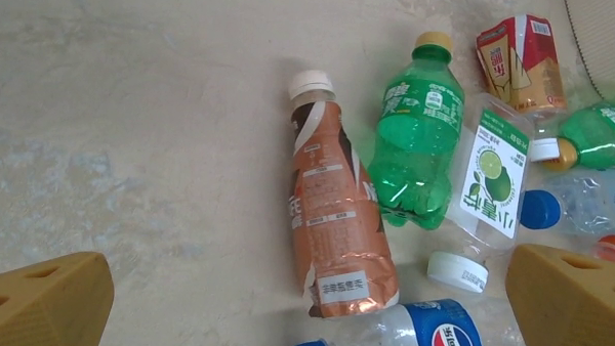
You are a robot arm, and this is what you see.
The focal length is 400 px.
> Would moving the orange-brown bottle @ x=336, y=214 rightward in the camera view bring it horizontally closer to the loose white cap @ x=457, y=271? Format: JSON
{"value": "yes"}
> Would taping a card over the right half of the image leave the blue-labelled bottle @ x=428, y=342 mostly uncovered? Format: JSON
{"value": "no"}
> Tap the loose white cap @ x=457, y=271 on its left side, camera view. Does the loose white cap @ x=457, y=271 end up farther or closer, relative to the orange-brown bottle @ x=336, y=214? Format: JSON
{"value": "farther"}
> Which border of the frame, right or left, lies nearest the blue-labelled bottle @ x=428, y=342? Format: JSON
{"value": "right"}
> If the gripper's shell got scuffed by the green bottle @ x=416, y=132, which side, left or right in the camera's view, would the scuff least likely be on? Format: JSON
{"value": "left"}
